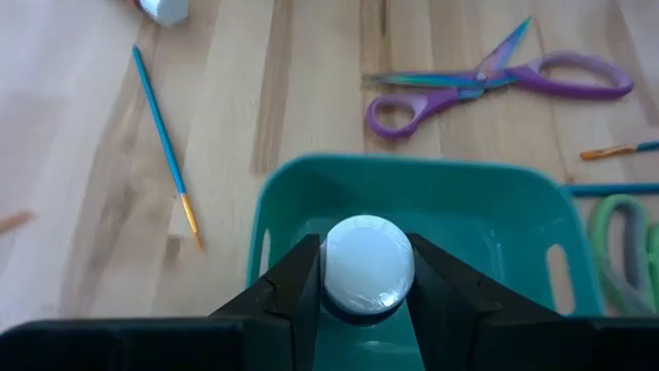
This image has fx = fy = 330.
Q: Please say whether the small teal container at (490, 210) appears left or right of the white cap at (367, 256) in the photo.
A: Right
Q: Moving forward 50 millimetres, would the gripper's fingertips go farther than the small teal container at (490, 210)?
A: No
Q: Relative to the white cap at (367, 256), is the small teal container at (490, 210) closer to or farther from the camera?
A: Farther
